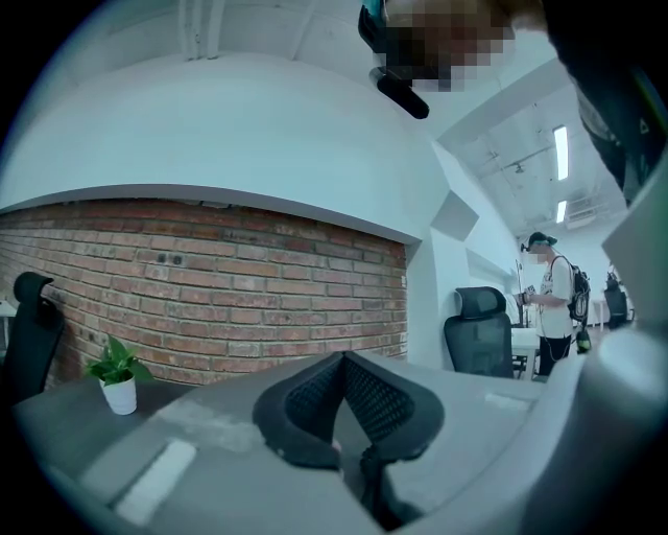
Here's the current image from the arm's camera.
Find the depth of the brick wall located at [210, 283]. I need it in m.
Roughly 0.458 m from the viewpoint.
Checking: how far is the point at [350, 338] from my camera right now (m)?
It's roughly 0.635 m from the lens.
How far back from the lens is the point at [407, 191] (m)?
Close to 0.793 m.
